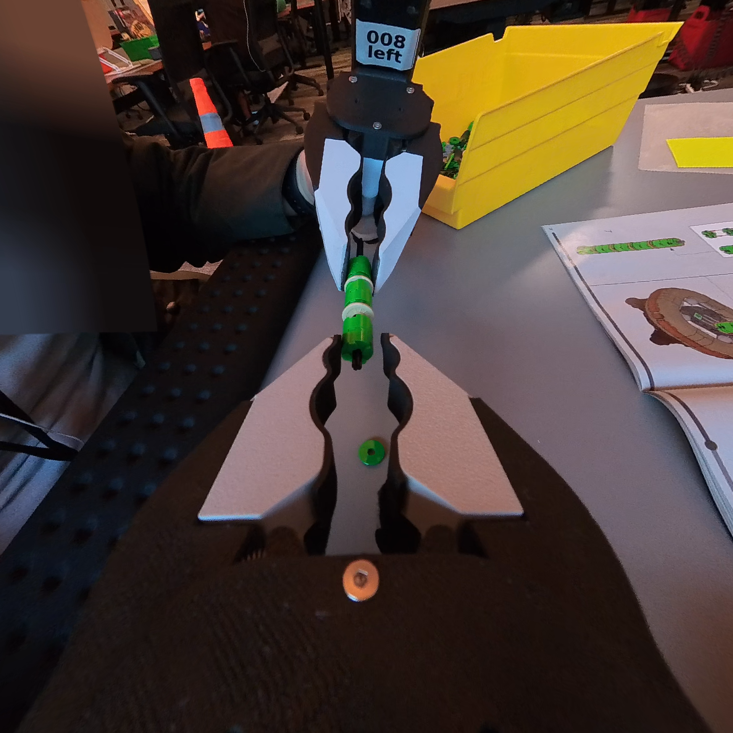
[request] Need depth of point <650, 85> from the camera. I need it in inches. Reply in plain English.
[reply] Relative to the camera, point <650, 85> sits at a depth of 82.8 inches.
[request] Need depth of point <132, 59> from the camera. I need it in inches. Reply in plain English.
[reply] Relative to the camera, point <132, 59> sits at a depth of 85.4 inches.
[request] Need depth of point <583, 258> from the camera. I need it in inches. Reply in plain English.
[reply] Relative to the camera, point <583, 258> sits at a depth of 10.6 inches.
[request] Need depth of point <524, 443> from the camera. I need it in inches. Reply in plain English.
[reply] Relative to the camera, point <524, 443> sits at a depth of 3.1 inches.
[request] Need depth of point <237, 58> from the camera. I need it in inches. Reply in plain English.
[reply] Relative to the camera, point <237, 58> sits at a depth of 87.6 inches.
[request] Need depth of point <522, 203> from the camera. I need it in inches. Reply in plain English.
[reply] Relative to the camera, point <522, 203> sits at a depth of 13.3 inches.
